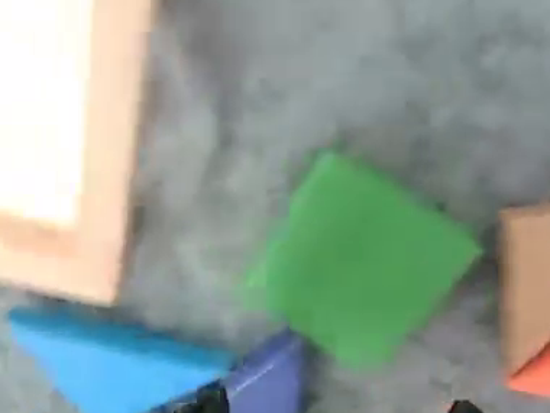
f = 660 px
Q: For the quickest grab of the green square, should the gripper parked at the right or left edge of the picture be used? Return JSON.
A: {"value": "right"}
Q: After flipping this image so left swaps with right, is the green square on the left or right? Return JSON.
A: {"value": "left"}
